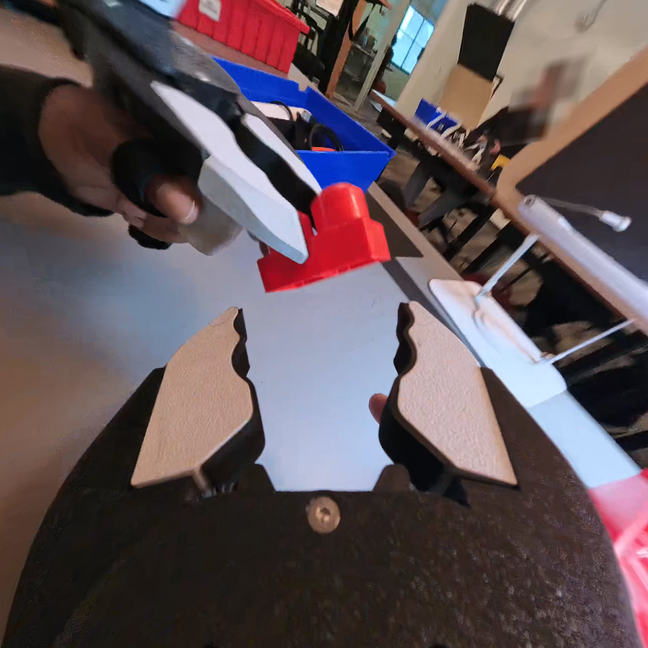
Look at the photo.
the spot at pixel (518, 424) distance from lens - 0.07m
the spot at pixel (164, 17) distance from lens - 0.15m
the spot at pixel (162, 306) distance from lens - 0.22m
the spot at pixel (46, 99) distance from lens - 0.14m
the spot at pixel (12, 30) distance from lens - 0.37m
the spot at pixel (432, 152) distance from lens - 1.74m
